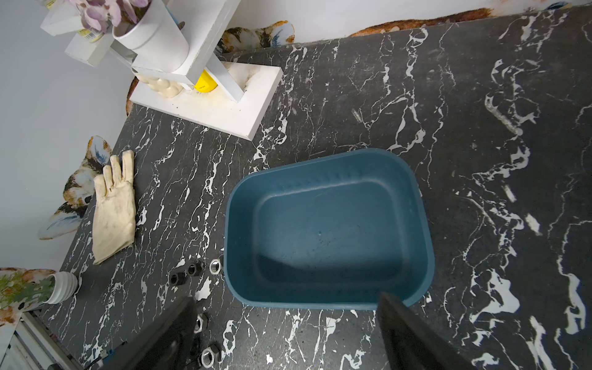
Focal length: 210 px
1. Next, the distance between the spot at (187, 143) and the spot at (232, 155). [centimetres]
14.4
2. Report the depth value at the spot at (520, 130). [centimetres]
25.2
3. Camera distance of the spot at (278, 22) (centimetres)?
43.6
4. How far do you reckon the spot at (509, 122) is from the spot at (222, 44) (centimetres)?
58.6
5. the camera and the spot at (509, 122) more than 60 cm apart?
no
